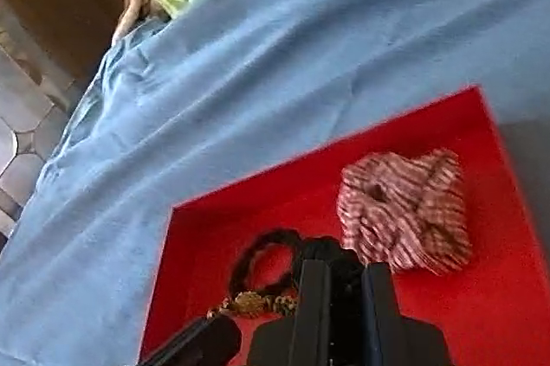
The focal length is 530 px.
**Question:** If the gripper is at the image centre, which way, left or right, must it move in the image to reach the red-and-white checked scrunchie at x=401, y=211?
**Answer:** Right.

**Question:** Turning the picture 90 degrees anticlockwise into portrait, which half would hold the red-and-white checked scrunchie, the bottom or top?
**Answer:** Top.

